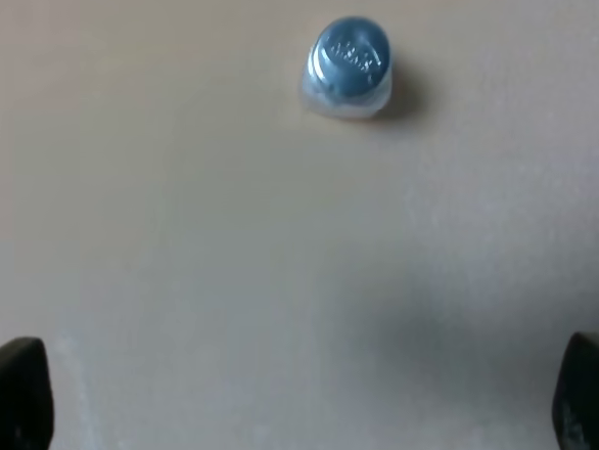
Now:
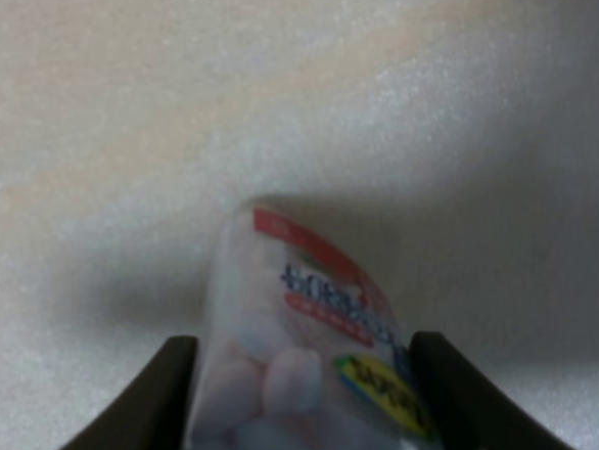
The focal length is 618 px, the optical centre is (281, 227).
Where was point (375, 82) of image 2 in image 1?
[421, 14]
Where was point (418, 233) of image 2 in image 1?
[426, 82]
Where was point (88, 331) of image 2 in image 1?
[277, 94]
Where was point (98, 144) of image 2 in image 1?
[311, 12]
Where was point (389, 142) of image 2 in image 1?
[422, 39]
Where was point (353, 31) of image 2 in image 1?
out of view
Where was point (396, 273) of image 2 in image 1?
[413, 99]
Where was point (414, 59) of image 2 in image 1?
[437, 9]
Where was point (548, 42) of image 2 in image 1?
[488, 14]
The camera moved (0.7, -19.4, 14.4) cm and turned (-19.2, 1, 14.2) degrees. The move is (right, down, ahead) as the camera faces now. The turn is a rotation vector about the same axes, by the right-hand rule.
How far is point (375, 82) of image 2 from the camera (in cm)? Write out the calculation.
Match in image 1: (421, 14)
Lens distortion: small
With the camera's turn undone = (421, 14) rotated by (19.2, -1, -14.2) degrees = (341, -292)
Parallax in y = -292 - 82 = -374 px
Pixels from centre = -292 - 227 = -519 px
Depth = (focal length × move down - pixels from centre × move ahead) / parallax = (618 × (-19.4) - (-519) × 14.4) / (-374) = (-11989.2 - (-7473.6)) / (-374) = -4515.6 / (-374) = 12.1 cm
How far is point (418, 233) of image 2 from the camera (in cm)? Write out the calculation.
Match in image 1: (426, 82)
Lens distortion: small
With the camera's turn undone = (426, 82) rotated by (19.2, -1, -14.2) degrees = (363, -200)
Parallax in y = -200 - 233 = -433 px
Pixels from centre = -200 - 227 = -427 px
Depth = (focal length × move down - pixels from centre × move ahead) / parallax = (618 × (-19.4) - (-427) × 14.4) / (-433) = (-11989.2 - (-6148.8)) / (-433) = -5840.4 / (-433) = 13.5 cm
